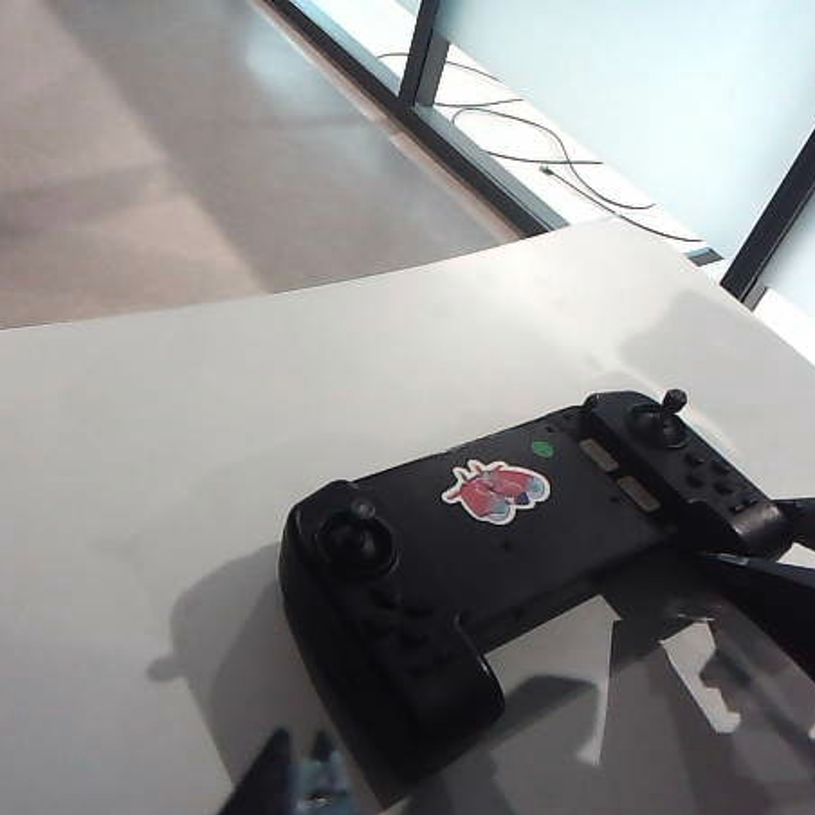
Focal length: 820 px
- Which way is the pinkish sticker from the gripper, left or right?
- right
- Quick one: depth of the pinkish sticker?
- 346 millimetres
